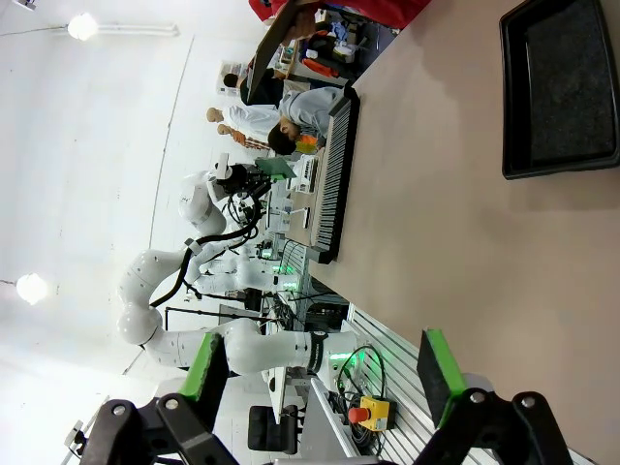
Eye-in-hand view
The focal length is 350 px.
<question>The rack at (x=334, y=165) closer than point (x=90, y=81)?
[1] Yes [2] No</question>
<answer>[1]</answer>
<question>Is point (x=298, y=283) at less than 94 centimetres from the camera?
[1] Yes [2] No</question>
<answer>[2]</answer>
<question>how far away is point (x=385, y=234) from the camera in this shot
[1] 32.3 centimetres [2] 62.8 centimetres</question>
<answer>[2]</answer>
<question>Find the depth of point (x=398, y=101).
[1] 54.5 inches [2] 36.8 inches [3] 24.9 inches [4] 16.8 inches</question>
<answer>[3]</answer>
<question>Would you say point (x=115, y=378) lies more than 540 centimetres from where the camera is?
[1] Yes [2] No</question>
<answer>[2]</answer>
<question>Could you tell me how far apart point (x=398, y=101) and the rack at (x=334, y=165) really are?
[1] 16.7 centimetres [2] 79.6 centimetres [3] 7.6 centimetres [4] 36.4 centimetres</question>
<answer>[4]</answer>
